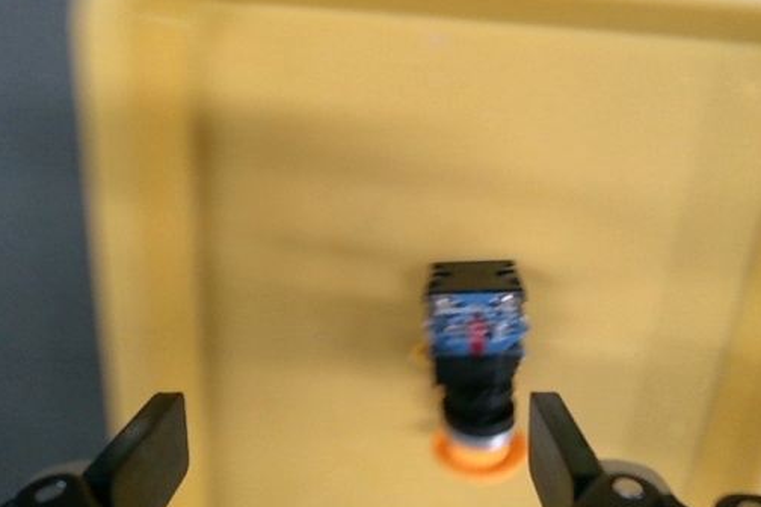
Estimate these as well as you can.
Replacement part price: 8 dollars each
(1) To reach the yellow button near (473,349), how far do I go left or right, up or down, forward or back?
Solution: The yellow button near (473,349) is 0.04m to the right, 0.00m up and 0.04m forward.
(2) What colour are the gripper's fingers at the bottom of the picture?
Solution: Black
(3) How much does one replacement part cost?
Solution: 8 dollars
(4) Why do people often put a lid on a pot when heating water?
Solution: A lid keeps heat and steam in, so the water boils faster.
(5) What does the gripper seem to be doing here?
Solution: It seems to be positioned to pick up, or to have just put down, a small object in a tray.
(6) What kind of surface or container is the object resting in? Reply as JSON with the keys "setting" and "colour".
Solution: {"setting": "shallow tray or bin", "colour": "yellow"}
